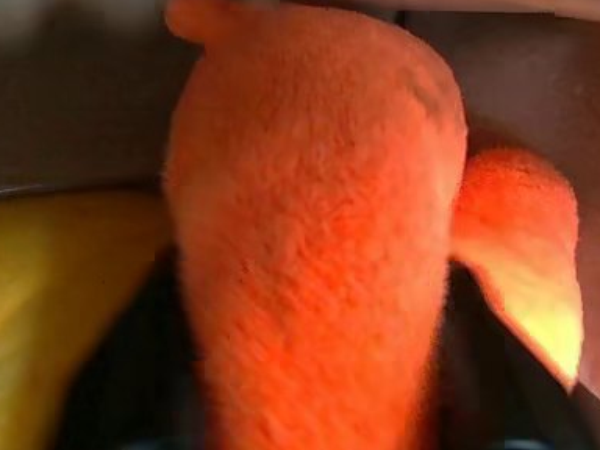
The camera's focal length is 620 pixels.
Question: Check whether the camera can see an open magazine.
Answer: no

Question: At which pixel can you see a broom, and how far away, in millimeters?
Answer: not in this picture

